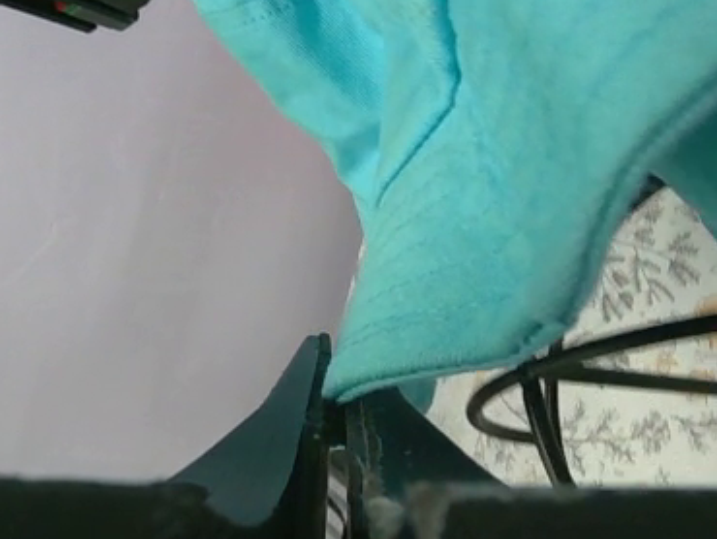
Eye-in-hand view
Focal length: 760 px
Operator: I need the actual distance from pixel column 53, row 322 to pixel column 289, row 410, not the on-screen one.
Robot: About 74.1 centimetres.
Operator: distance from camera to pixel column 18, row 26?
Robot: Its depth is about 73.7 centimetres.
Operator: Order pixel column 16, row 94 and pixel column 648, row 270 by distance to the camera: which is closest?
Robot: The closer one is pixel column 648, row 270.
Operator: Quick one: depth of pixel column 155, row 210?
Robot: Depth: 81.3 centimetres.
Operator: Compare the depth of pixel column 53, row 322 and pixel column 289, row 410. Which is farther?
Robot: Pixel column 53, row 322 is deeper.
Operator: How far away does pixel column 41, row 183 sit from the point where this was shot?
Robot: Its depth is about 76.1 centimetres.
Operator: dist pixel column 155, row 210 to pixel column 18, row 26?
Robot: Close to 22.7 centimetres.
